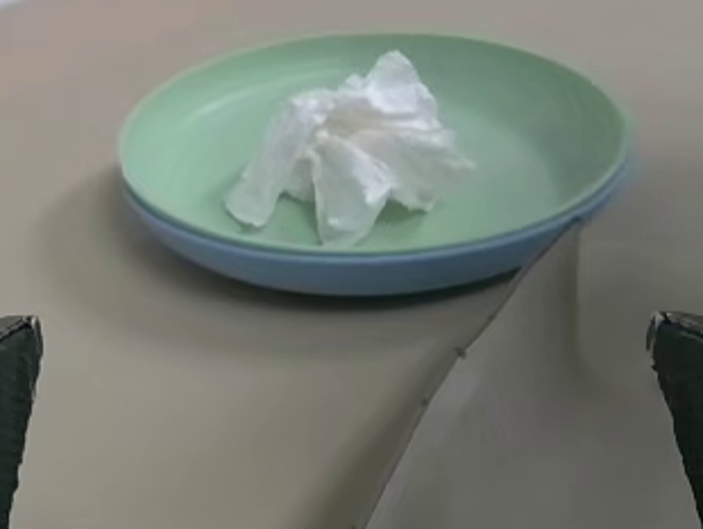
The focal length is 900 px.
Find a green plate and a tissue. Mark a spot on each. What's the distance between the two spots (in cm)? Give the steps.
Green plate: at (543, 135), depth ~ 34.2 cm
Tissue: at (354, 146), depth ~ 31.5 cm
Offset across the image ~ 7.5 cm
Depth offset = 34.2 - 31.5 = 2.7 cm
Straight-line distance = sqrt(offset across the image**2 + depth offset**2) = sqrt(7.5**2 + 2.7**2) = 8.0 cm
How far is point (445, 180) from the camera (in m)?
0.313
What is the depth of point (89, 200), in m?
0.363
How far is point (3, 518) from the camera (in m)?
0.089
